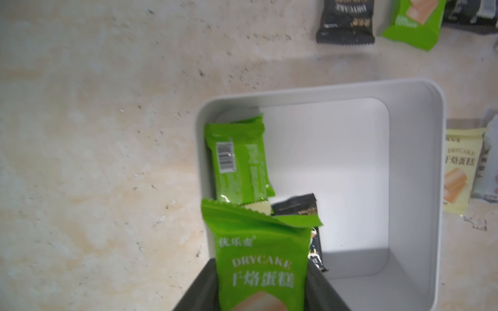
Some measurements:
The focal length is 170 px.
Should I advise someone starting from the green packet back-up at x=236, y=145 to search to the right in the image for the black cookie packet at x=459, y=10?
yes
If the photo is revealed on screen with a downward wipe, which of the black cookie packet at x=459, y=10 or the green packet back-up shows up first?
the black cookie packet
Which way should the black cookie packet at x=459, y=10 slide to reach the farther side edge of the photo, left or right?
left
